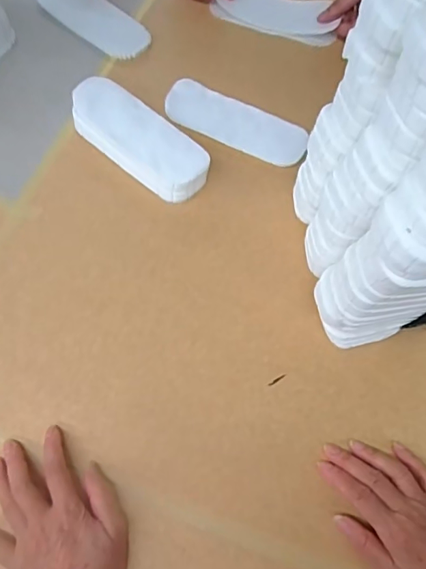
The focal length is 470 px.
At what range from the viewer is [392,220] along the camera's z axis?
35.0cm

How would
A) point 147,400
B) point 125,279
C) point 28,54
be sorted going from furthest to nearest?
point 28,54, point 125,279, point 147,400

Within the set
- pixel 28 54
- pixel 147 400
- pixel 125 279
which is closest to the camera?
pixel 147 400

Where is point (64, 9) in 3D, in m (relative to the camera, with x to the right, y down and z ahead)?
(-0.206, -0.380, 0.679)

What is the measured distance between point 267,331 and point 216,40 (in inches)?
16.86

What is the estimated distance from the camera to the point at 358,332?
49.1 cm

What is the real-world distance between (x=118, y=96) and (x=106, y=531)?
47.6 cm

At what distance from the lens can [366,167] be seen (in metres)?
0.390

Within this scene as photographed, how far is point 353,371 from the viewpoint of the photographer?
49.6 cm

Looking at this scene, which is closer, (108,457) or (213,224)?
(108,457)

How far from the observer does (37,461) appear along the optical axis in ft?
1.416

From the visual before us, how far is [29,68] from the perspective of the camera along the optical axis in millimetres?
662

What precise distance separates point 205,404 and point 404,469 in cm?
20.0

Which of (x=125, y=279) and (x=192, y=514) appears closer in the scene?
(x=192, y=514)

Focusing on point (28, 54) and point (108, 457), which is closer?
point (108, 457)

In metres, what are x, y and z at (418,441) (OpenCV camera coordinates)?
(0.207, 0.159, 0.467)

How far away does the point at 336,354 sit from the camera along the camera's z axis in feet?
1.647

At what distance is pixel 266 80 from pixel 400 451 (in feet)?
1.626

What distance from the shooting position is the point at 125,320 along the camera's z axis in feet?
1.670

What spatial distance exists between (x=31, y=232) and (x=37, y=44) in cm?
29.7

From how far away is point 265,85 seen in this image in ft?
2.140

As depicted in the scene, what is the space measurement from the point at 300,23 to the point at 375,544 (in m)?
0.651

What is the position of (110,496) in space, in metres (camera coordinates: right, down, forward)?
(-0.095, 0.196, 0.423)
